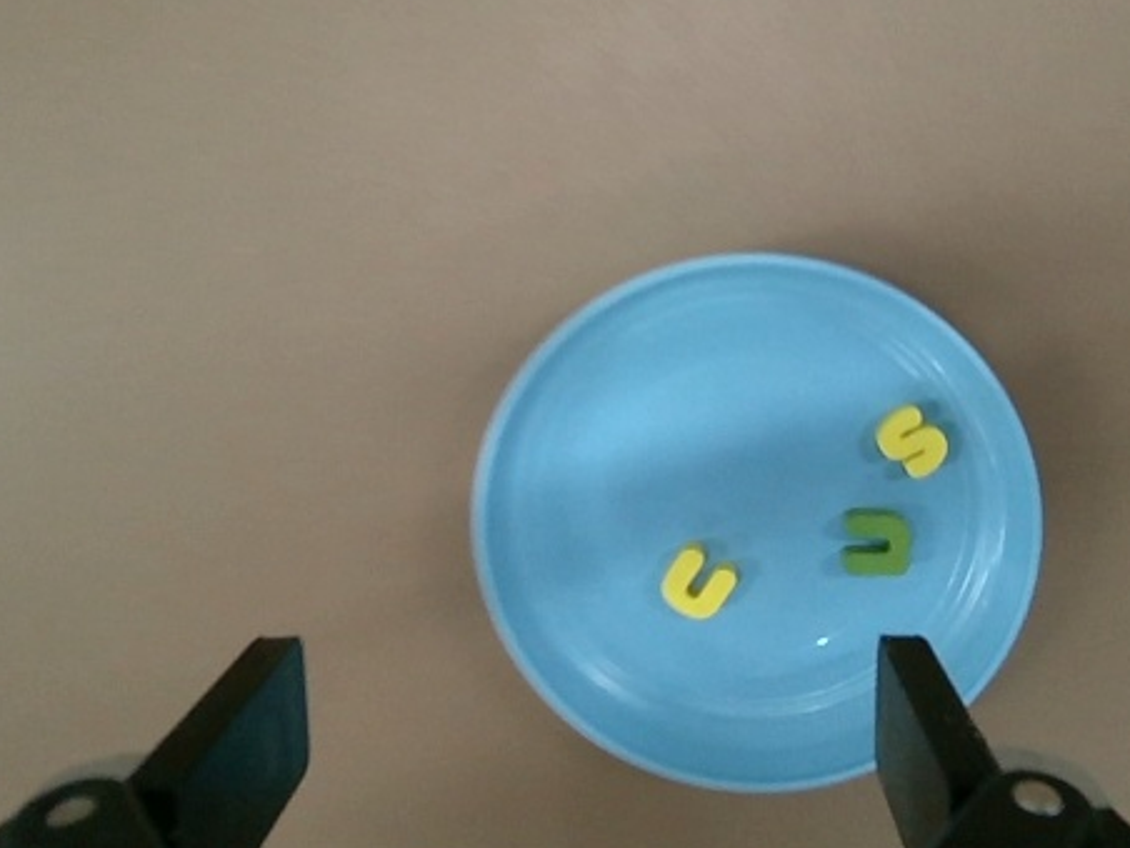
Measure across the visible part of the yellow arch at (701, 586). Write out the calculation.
Real size ≈ 2.4 cm
Edge pixels: (671, 566), (725, 602)
Size in the image = √((725 − 671)² + (602 − 566)²) = 65 px
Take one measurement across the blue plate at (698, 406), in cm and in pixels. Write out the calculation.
Real size ≈ 19.5 cm
Edge pixels: (526, 674), (986, 364)
Size in the image = √((986 − 526)² + (674 − 364)²) = 555 px
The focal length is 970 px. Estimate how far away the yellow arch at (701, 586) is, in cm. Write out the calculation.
Depth = focal length × real size / size in the image = 970 × 2.4 / 65 = 35.8 cm
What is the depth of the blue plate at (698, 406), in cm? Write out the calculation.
Depth = focal length × real size / size in the image = 970 × 19.5 / 555 = 34.1 cm
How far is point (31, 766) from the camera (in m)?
0.399
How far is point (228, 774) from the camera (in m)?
0.123
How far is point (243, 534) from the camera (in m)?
0.377
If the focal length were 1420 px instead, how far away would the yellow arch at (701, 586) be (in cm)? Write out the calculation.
Depth = focal length × real size / size in the image = 1420 × 2.4 / 65 = 52.4 cm
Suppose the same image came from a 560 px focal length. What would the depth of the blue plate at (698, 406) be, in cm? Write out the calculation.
Depth = focal length × real size / size in the image = 560 × 19.5 / 555 = 19.7 cm
